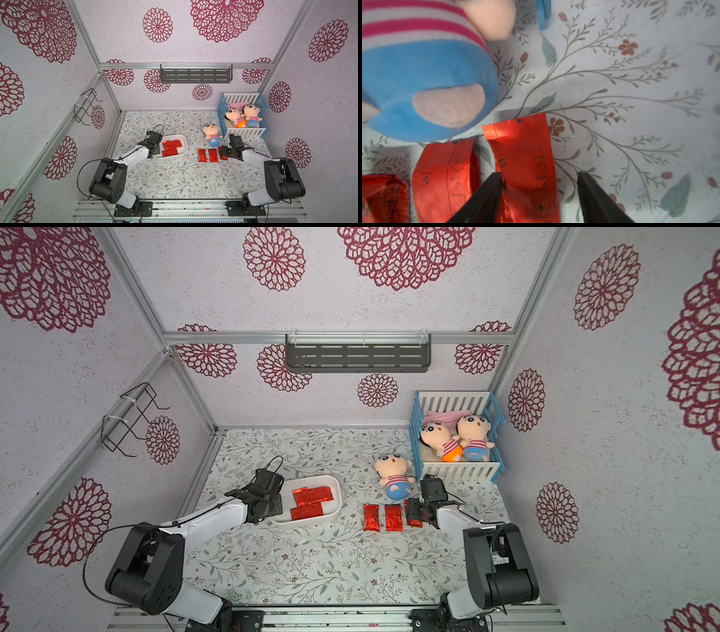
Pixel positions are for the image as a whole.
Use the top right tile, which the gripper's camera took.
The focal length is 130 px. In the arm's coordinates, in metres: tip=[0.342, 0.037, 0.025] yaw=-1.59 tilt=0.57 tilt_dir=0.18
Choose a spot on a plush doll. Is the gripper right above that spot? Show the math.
Plush doll: pixel (429, 67)
Going straight down, the gripper lands at: (542, 171)
Offset right in the image: about -0.047 m
Offset up in the image: about 0.066 m
Image right, in the arm's axes = (cos(yaw), sin(yaw)) = (cos(-1.59), sin(-1.59)) = (-0.019, -1.000)
Image up, in the arm's axes = (-sin(yaw), cos(yaw)) = (1.000, -0.019)
Move = offset right * image right + offset up * image up = -0.047 * (-0.019, -1.000) + 0.066 * (1.000, -0.019) = (0.067, 0.046) m
Goal = tip + move = (0.342, 0.037) + (0.067, 0.046) = (0.409, 0.083) m
Distance to move = sqrt(0.067^2 + 0.046^2) = 0.081 m
Lined up (within 0.02 m)? 0.081 >= 0.02, so no
